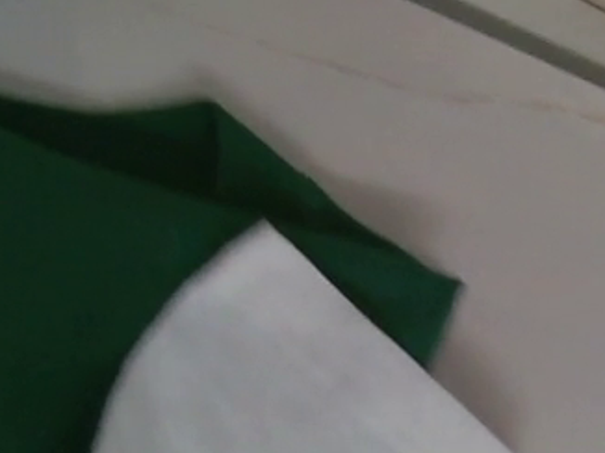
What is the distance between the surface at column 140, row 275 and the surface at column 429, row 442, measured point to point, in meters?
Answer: 0.096 m
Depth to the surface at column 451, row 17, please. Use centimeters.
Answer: 25.2 cm
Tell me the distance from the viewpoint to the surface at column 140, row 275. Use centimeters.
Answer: 19.0 cm
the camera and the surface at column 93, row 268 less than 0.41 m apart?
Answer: Yes
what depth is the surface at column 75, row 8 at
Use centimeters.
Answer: 21.1 cm
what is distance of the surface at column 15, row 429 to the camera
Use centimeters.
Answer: 18.0 cm
